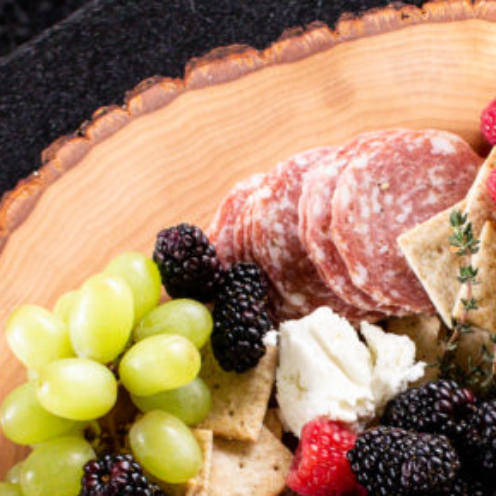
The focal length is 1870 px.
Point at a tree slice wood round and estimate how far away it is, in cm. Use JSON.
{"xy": [182, 186], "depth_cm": 62.2}
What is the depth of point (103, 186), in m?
0.62
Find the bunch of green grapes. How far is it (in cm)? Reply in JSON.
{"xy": [90, 411], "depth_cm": 56.5}
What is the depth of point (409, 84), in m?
0.63
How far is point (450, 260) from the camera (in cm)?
59.7
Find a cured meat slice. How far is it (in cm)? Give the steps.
Pixel: (395, 208)
Opposite edges: (361, 290), (431, 127)
Size in pixels = √((431 − 361)² + (290 − 127)²) = 177 px
Real size ≈ 5.7 cm
Distance from the camera = focal length × real size / size in pixels = 1870 × 5.7 / 177 = 60.2 cm
